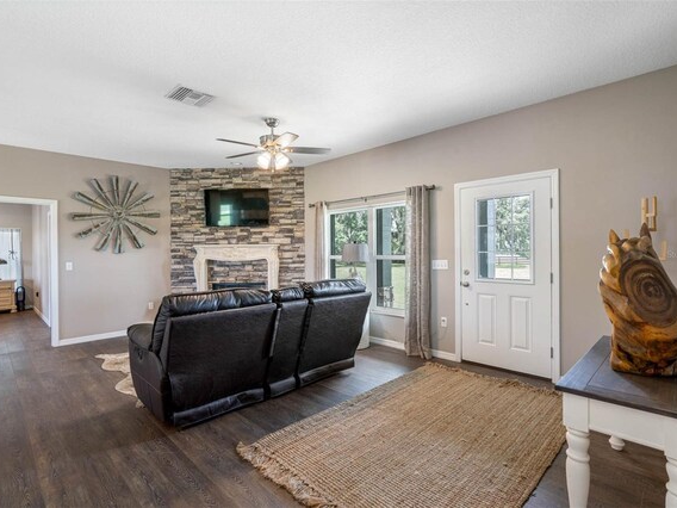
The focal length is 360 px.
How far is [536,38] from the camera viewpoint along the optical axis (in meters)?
2.52

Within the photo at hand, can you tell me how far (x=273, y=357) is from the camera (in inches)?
119

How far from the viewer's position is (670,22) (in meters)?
2.39

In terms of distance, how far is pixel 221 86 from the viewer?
3.12m

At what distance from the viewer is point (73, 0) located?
2.00 m

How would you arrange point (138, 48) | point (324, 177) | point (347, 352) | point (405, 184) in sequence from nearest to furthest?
point (138, 48) → point (347, 352) → point (405, 184) → point (324, 177)

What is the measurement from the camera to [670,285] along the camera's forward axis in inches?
59.3

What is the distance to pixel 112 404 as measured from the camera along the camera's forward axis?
302cm

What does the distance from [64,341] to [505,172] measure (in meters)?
6.21

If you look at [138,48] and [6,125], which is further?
[6,125]

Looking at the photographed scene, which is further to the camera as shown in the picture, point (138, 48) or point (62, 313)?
point (62, 313)

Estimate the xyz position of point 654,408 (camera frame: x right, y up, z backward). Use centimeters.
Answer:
(111, -54, -128)

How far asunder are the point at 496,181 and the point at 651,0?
1.89m

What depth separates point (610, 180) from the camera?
10.6ft

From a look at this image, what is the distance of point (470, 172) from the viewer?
13.6 feet

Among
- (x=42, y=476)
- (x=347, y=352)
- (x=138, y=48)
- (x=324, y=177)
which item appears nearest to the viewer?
(x=42, y=476)

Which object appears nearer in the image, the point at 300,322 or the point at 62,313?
the point at 300,322

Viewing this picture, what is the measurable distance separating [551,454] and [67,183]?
645 centimetres

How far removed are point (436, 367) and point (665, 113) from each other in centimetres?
303

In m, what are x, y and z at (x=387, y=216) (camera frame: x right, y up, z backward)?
(0.70, 0.54, -5.13)

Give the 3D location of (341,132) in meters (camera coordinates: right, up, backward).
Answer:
(0.03, 1.50, -4.44)

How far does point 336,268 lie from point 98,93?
12.4ft

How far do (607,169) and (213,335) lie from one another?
362 centimetres
